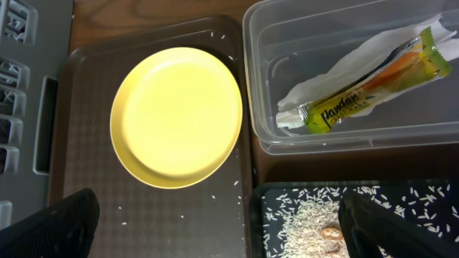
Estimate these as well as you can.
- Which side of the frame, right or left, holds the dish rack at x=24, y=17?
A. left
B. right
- A
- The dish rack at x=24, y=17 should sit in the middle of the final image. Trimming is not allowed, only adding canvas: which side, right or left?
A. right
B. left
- B
